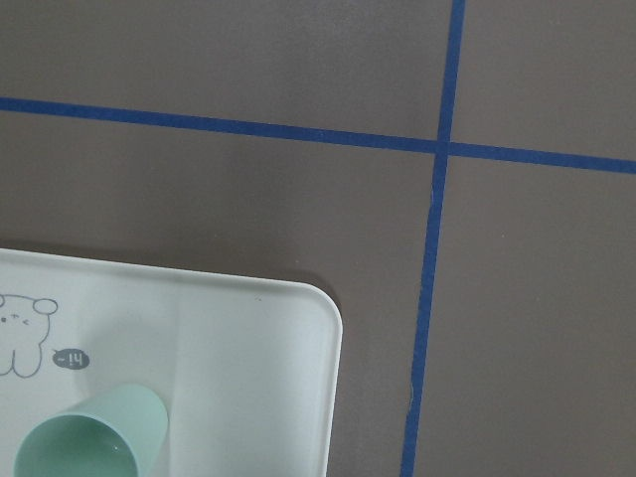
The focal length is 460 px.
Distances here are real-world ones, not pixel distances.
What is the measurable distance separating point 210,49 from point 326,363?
256mm

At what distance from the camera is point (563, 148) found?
13.78 inches

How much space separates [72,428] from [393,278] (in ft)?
0.821

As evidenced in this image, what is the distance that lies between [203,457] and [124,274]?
6.03 inches

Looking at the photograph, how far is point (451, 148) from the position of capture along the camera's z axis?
0.351 meters

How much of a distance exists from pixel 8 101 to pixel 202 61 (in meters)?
0.153

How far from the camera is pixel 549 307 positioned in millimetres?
353

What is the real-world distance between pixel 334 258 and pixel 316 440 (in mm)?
140

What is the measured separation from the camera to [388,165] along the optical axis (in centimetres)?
35.1

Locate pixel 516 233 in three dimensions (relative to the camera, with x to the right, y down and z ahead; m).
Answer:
(0.152, -0.003, 0.352)

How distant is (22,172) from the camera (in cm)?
35.2

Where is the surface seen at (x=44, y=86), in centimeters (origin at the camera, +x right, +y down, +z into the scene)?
(-21.0, -11.5, 35.1)

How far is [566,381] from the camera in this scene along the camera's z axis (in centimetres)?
35.4

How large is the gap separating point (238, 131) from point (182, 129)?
0.044 meters

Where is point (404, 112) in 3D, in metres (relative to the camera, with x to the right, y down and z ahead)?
(0.066, -0.095, 0.350)

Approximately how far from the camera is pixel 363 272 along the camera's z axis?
13.89 inches

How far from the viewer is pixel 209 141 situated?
1.152 feet

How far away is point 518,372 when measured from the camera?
0.354 m
